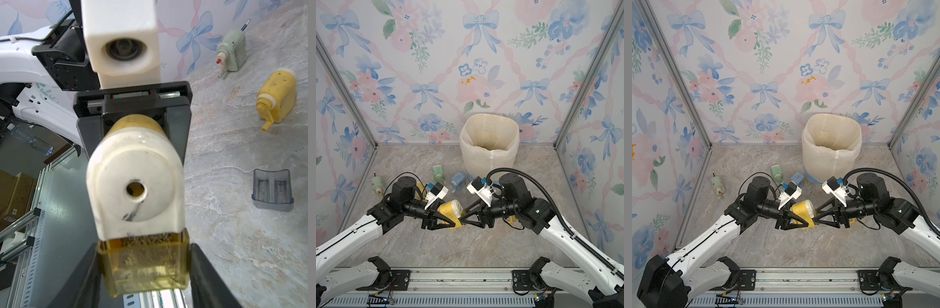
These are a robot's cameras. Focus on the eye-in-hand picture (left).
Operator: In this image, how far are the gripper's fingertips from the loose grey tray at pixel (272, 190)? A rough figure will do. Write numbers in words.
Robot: Thirty-two centimetres.
